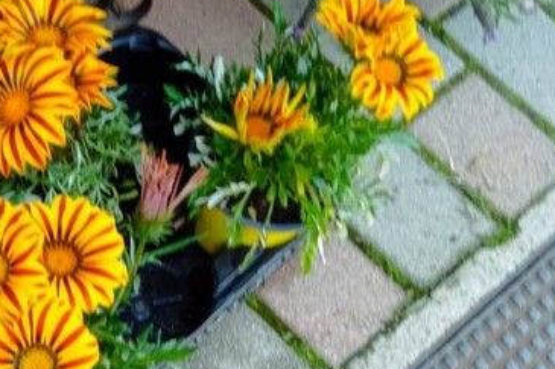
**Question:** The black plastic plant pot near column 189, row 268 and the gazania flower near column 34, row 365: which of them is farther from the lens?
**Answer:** The black plastic plant pot

